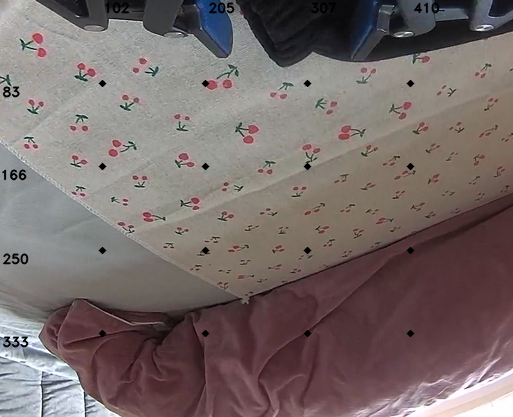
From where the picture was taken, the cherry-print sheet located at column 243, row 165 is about 24 centimetres away.
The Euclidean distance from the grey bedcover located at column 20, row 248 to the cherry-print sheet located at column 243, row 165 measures 25 centimetres.
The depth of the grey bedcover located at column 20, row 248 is 31 centimetres.
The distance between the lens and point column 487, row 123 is 24 centimetres.
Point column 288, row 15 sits 12 centimetres from the camera.
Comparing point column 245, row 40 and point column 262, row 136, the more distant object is point column 262, row 136.
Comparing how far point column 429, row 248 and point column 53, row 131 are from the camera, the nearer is point column 53, row 131.
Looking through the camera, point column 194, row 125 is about 21 centimetres away.
